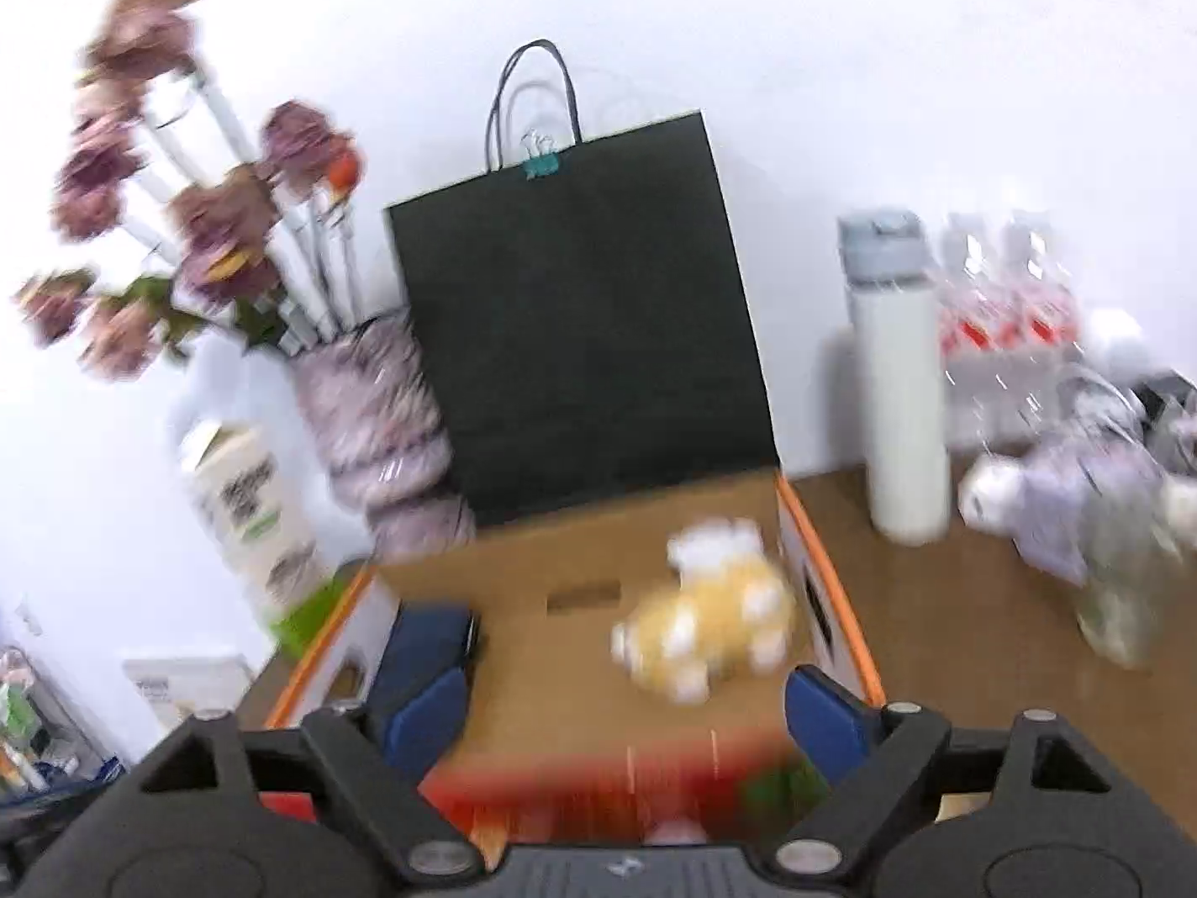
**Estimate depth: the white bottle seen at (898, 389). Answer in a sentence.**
Measured from the camera, the white bottle seen at (898, 389) is 379 millimetres away.

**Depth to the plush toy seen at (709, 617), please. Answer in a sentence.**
The plush toy seen at (709, 617) sits 338 millimetres from the camera.

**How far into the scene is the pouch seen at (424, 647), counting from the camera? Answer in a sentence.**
The depth of the pouch seen at (424, 647) is 408 millimetres.

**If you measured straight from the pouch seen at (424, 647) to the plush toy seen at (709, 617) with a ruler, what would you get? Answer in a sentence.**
As the crow flies, the pouch seen at (424, 647) to the plush toy seen at (709, 617) is 200 millimetres.

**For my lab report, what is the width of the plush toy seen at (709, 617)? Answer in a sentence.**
To fit around the plush toy seen at (709, 617), the fingers should spread 110 millimetres.

